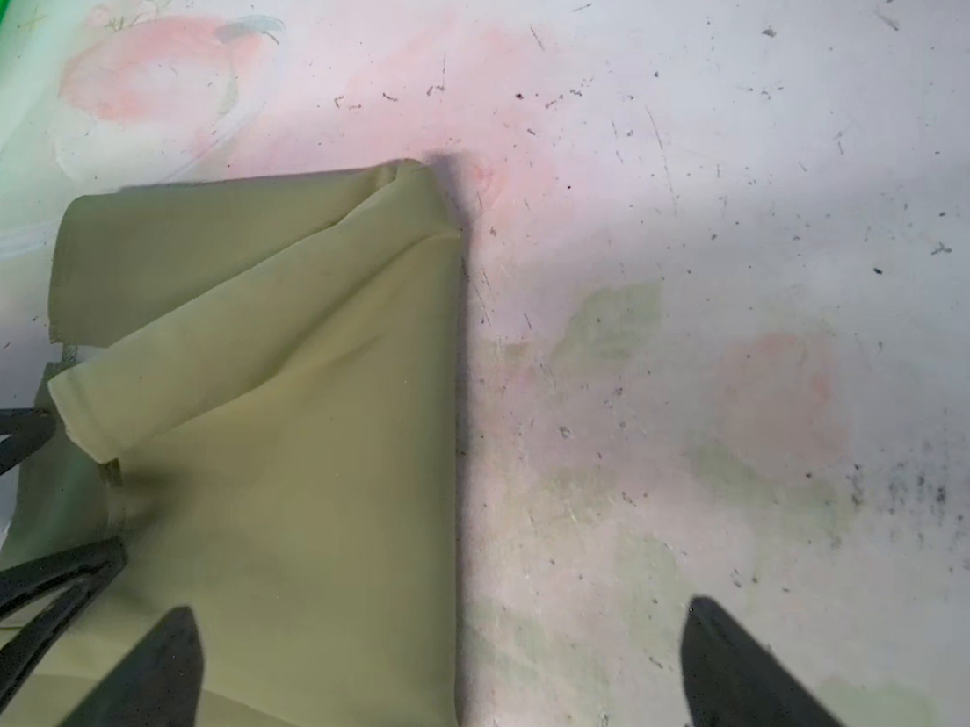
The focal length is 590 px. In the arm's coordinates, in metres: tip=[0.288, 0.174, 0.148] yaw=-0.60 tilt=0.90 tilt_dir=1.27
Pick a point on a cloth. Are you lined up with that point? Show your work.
Cloth: pixel (256, 417)
Where the gripper would land if lowered vertically: (558, 579)
Offset right in the image ≈ -0.120 m
Offset up in the image ≈ 0.056 m
Image right, in the arm's axes = (cos(yaw), sin(yaw)) = (cos(-0.60), sin(-0.60)) = (0.825, -0.565)
Image up, in the arm's axes = (-sin(yaw), cos(yaw)) = (0.565, 0.825)
Move = offset right × image right + offset up × image up = -0.120 × (0.825, -0.565) + 0.056 × (0.565, 0.825) = (-0.067, 0.114) m
New position = tip + move = (0.288, 0.174) + (-0.067, 0.114) = (0.221, 0.288) m
Length of the move = √((-0.067)² + 0.114²) = 0.132 m
Lined up (within 0.02 m)? 0.132 ≥ 0.02, so no
